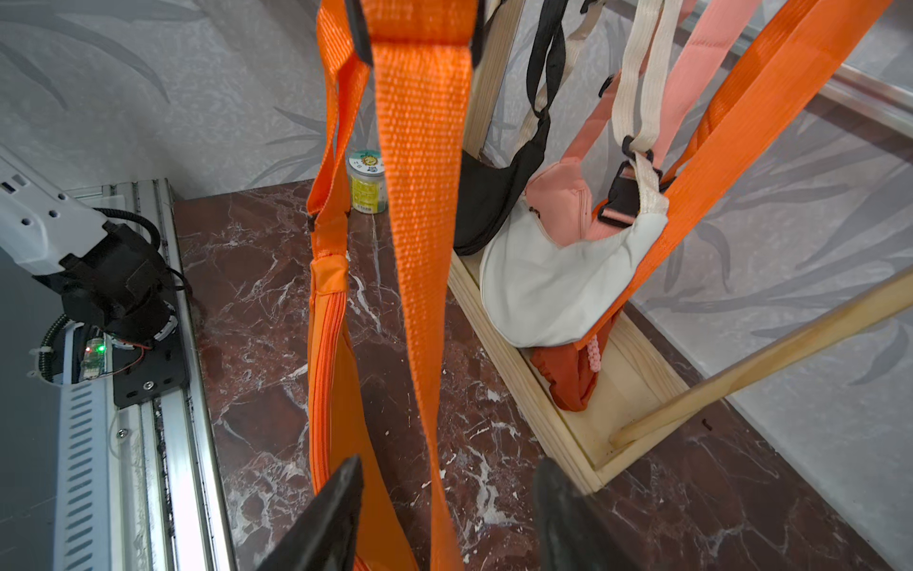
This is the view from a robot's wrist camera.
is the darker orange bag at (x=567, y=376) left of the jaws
No.
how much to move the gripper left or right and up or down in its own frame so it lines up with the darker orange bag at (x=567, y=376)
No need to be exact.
It's 15 centimetres right and 18 centimetres down.
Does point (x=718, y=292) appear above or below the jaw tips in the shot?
In the shot, point (x=718, y=292) is above the jaw tips.
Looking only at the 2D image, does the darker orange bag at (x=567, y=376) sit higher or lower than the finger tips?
In the 2D image, the darker orange bag at (x=567, y=376) appears higher than the finger tips.
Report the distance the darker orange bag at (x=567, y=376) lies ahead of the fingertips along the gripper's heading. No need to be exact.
That'd be 25 centimetres.
